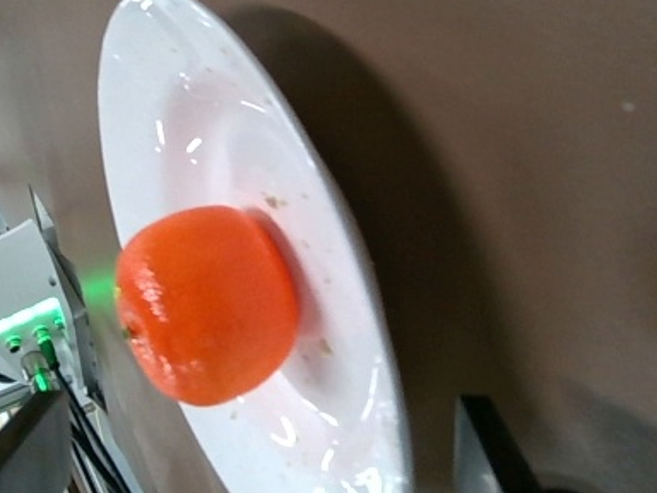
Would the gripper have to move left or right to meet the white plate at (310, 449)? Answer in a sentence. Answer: From the hand's current position, the white plate at (310, 449) is to the right.
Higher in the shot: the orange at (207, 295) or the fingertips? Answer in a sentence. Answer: The orange at (207, 295) is higher in the shot.
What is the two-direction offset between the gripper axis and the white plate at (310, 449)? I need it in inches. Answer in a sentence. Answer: In the gripper's frame, pointing the fingers straight at the white plate at (310, 449) calls for a shift of 0.4 in right and 1.7 in down.
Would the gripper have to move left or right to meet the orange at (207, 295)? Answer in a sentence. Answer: From the hand's current position, the orange at (207, 295) is to the left.
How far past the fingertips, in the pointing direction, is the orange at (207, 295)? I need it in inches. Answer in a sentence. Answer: The forward offset of the orange at (207, 295) from the gripper's fingertips along the gripper's pointing direction is 1.5 in.
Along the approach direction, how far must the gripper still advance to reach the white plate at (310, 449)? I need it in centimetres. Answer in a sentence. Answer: Measured along the approach axis, the fingertips are short of the white plate at (310, 449) by 5.9 cm.
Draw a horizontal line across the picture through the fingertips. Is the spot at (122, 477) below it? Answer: Yes.
